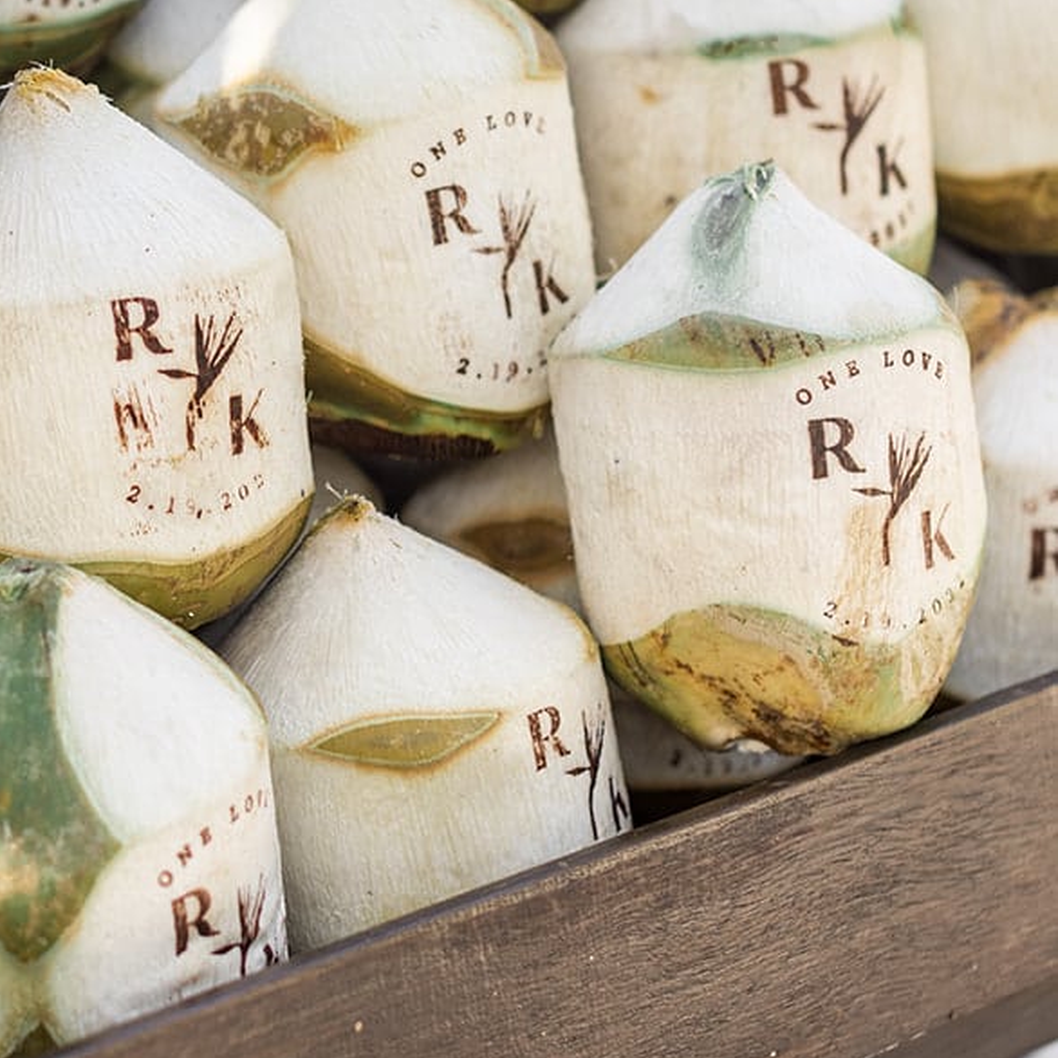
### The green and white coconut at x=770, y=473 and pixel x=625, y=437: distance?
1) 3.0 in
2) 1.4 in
2) 1.4 in

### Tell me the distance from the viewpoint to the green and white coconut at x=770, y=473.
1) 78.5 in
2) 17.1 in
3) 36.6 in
3) 36.6 in

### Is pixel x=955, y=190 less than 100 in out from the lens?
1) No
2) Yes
2) Yes

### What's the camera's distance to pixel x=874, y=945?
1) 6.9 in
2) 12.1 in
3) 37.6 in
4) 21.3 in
3) 37.6 in

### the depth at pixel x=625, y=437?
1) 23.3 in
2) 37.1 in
2) 37.1 in

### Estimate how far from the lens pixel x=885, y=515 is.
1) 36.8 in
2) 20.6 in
1) 36.8 in

